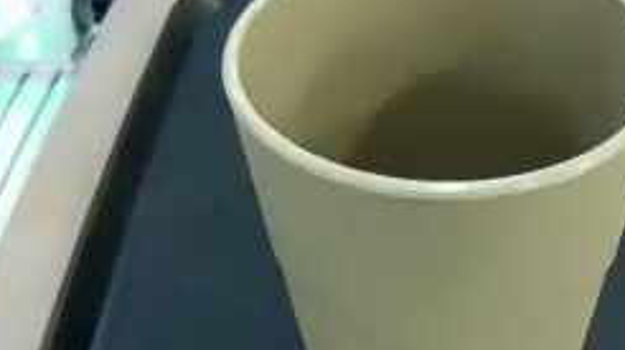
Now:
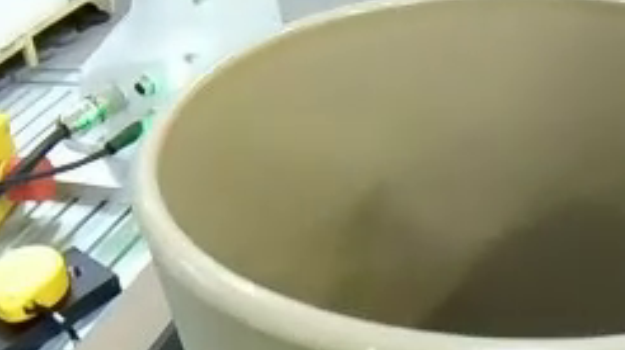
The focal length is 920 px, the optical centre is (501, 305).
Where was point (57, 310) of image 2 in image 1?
out of view
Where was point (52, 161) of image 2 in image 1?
out of view
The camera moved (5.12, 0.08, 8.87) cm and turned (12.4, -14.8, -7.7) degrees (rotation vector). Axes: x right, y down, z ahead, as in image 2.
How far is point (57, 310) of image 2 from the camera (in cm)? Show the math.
Same point in image 1: out of view, so can't triangulate
Depth: about 54.3 cm
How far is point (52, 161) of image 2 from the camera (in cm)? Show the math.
Same point in image 1: out of view, so can't triangulate
Depth: about 65.5 cm
